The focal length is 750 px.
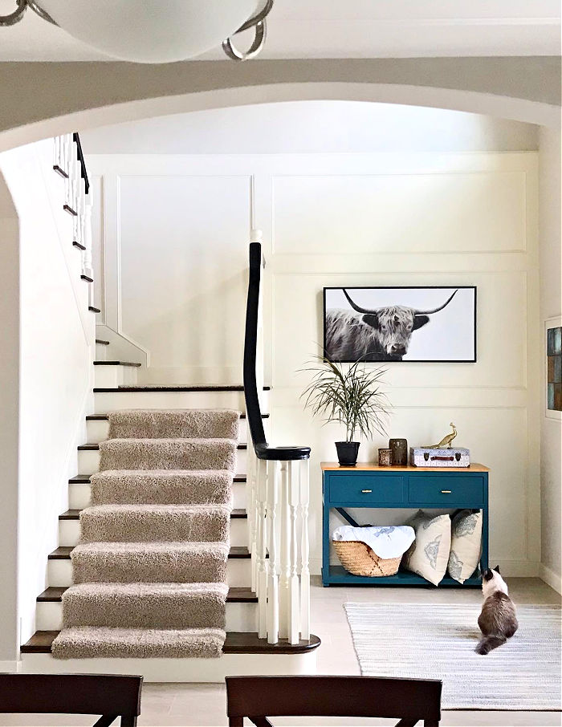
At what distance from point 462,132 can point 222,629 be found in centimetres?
381

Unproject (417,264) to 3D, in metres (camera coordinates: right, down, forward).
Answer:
(0.99, -0.71, 5.37)

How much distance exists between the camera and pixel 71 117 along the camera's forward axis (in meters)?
2.46

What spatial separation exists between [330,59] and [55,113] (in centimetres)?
91

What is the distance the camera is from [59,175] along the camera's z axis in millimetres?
4039

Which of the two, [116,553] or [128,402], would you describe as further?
[128,402]

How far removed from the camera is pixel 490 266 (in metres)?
5.35

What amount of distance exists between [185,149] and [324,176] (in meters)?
1.03

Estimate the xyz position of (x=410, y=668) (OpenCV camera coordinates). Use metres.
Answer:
(0.61, 1.43, 3.50)

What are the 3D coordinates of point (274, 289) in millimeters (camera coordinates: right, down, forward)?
(-44, -537, 5395)

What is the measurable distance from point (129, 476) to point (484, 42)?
276 centimetres

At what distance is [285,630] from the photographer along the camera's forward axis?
3432 millimetres

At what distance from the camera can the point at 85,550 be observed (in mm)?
3670

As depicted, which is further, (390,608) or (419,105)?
(390,608)

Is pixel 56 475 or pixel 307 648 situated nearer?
pixel 307 648

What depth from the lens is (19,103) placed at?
2430 millimetres

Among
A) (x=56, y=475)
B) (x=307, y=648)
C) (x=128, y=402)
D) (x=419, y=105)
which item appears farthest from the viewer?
(x=128, y=402)

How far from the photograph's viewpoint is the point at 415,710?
4.69 ft

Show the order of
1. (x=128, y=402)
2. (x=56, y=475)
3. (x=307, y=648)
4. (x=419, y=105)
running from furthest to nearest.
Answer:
(x=128, y=402) → (x=56, y=475) → (x=307, y=648) → (x=419, y=105)

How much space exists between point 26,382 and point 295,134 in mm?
2852

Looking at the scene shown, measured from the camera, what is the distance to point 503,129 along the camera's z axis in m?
5.34

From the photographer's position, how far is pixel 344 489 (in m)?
4.96

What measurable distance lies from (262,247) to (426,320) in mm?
1285
